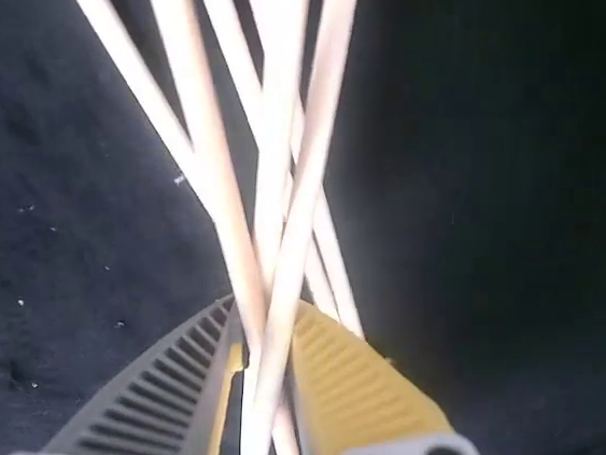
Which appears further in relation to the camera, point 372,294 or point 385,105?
point 372,294

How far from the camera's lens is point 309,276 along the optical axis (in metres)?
0.150

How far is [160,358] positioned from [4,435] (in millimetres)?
124

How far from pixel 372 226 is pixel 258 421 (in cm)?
6.3

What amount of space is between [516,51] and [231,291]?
104 mm

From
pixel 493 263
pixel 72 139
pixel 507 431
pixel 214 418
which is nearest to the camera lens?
pixel 214 418

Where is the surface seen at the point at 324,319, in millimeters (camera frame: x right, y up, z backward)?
(5, -22, -116)

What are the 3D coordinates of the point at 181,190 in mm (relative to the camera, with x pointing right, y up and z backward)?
(-34, 10, -135)

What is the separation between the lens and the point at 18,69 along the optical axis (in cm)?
11.8

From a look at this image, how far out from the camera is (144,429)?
81 millimetres

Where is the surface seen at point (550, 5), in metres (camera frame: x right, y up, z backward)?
(0.059, 0.053, -0.117)

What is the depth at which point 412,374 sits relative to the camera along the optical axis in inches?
6.99

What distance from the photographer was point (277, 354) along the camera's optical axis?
4.60 inches

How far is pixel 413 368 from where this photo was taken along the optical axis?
0.577ft

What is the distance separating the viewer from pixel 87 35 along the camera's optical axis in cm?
11.4

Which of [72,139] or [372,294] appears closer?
[72,139]

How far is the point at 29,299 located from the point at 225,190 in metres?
0.085

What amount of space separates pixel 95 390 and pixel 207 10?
0.130m

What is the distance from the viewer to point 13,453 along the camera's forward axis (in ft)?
0.601

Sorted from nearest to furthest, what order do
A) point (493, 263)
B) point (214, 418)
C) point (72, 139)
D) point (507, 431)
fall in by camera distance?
1. point (214, 418)
2. point (72, 139)
3. point (493, 263)
4. point (507, 431)

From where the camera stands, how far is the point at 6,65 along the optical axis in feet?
0.384

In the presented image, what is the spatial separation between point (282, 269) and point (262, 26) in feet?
0.187

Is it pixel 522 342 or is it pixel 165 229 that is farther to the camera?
pixel 522 342
